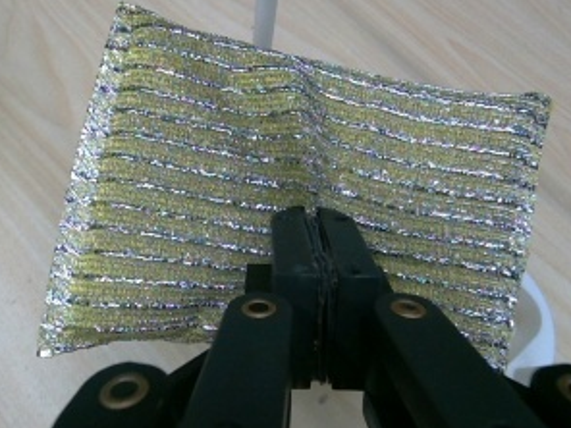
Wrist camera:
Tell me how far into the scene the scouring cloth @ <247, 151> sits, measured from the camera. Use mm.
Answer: 123 mm.
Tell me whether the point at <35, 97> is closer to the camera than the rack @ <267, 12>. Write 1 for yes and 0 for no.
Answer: 0
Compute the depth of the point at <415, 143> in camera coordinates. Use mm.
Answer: 129 mm.
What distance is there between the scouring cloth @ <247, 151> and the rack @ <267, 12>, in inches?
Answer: 2.2 in.
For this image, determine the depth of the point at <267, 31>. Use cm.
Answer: 15.4 cm.
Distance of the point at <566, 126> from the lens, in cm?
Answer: 22.4 cm.
